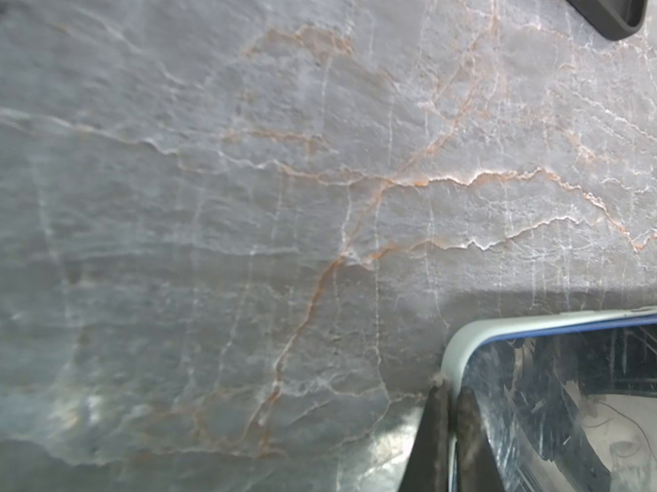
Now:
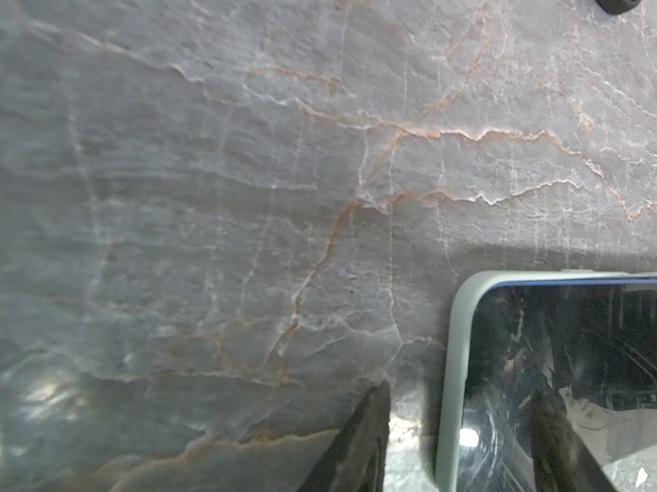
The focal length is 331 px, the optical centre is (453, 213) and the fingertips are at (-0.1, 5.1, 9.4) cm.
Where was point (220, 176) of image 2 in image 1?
[196, 247]
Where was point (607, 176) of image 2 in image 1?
[610, 208]
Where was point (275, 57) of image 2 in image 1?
[252, 121]
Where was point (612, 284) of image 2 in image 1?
[613, 327]
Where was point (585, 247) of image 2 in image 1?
[587, 284]
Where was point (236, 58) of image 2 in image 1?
[211, 126]
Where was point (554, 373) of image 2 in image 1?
[552, 425]
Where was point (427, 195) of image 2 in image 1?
[415, 246]
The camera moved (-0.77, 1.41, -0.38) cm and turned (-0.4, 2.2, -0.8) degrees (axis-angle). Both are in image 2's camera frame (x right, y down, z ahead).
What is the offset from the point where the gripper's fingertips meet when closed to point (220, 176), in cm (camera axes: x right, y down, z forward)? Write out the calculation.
Match in image 1: (196, 247)
Lens distortion: small
With the camera's turn undone = (196, 247) rotated by (0.4, -2.2, 0.8) degrees = (175, 242)
Disparity in y = 242 - 176 = 66 px
Pixels from centre = 242 - 213 = 29 px
Depth = (focal length * move down - pixels from centre * move ahead) / disparity = (331 * 1.41 - 29 * (-0.38)) / 66 = (466.71 - (-11.02)) / 66 = 477.73 / 66 = 7.2 cm
Right of the camera = (x - centre x) * depth / focal length = (220 - 453) * 7.2 / 331 = -5.1 cm
Down from the camera = (y - centre y) * depth / focal length = (176 - 213) * 7.2 / 331 = -0.8 cm
Offset = (right, down, depth) - fingertips = (-5.1, -0.8, 7.2) - (-0.1, 5.1, 9.4) = (-5.0, -5.9, -2.2) cm
Would the fingertips close on that exact spot? no
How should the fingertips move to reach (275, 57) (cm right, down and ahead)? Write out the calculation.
Match in image 1: (252, 121)
Lens distortion: small, but non-square pixels can throw off triangulation
Depth by eye ~ 8.4 cm
Right of the camera ~ -4.6 cm
Down from the camera ~ -3.7 cm
Offset = (right, down, depth) - fingertips = (-4.6, -3.7, 8.4) - (-0.1, 5.1, 9.4) = (-4.5, -8.8, -1.0) cm
Would the fingertips close on that exact spot? no
